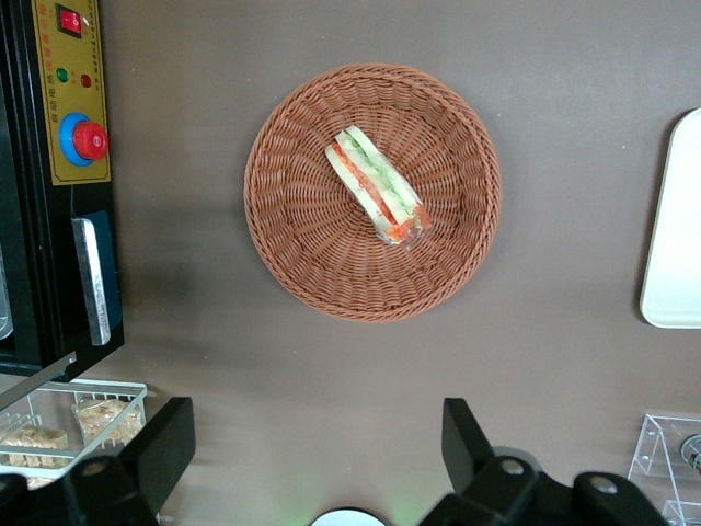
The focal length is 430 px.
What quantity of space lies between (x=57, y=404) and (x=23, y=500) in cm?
71.7

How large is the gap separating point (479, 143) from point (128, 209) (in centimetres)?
45.7

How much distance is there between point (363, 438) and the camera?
25.31 inches

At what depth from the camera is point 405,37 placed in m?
0.481

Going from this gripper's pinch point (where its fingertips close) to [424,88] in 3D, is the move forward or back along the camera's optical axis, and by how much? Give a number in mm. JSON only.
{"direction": "forward", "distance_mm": 277}

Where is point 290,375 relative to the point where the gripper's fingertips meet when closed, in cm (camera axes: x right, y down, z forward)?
(-8.0, 10.4, 45.9)

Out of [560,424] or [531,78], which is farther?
[560,424]

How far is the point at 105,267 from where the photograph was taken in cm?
50.9

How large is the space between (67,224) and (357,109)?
35.0 cm

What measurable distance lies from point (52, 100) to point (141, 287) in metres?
0.262

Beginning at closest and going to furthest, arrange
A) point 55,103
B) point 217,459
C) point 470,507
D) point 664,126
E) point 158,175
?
point 470,507
point 55,103
point 664,126
point 158,175
point 217,459

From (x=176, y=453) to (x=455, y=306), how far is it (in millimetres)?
473

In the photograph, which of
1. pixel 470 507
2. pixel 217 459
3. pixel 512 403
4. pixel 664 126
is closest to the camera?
pixel 470 507

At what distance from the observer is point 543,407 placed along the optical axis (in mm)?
598

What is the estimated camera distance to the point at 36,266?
44.2 centimetres

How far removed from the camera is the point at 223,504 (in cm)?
70.7

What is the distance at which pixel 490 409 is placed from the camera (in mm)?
607

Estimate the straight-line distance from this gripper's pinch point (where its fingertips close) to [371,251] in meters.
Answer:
0.387

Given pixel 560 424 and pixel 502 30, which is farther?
pixel 560 424

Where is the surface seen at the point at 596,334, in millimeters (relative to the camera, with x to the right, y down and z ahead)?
(322, 87, 560)

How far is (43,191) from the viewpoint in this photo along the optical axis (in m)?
0.432

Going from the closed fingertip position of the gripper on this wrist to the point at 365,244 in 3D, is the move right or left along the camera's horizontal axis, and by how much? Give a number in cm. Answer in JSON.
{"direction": "right", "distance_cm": 2.7}

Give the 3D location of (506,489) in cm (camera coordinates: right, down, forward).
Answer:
(3.5, 5.0, 9.7)

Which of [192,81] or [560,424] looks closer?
[192,81]

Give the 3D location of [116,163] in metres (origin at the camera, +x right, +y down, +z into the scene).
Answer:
(-0.311, -0.138, 0.554)

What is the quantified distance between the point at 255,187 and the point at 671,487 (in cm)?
71.6

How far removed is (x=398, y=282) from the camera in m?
0.542
